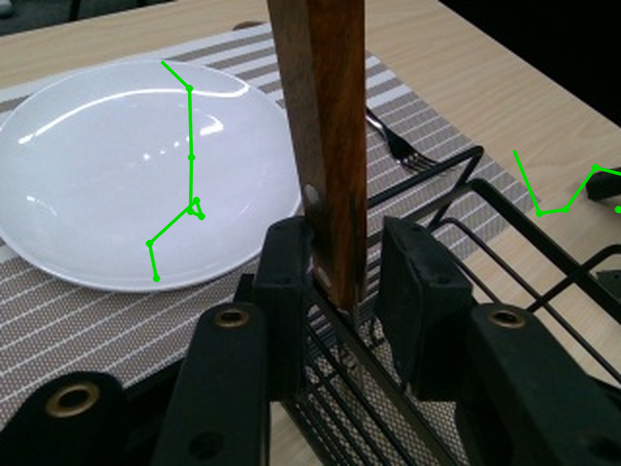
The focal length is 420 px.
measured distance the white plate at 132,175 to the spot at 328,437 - 20.5 centimetres
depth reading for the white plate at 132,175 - 28.3 centimetres
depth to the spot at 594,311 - 28.5 centimetres
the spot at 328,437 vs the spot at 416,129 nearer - The spot at 328,437
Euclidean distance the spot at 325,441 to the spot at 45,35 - 38.9 centimetres
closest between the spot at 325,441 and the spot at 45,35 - The spot at 325,441
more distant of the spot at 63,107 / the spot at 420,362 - The spot at 63,107
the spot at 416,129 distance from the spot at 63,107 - 27.5 centimetres
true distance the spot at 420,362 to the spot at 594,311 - 27.0 centimetres
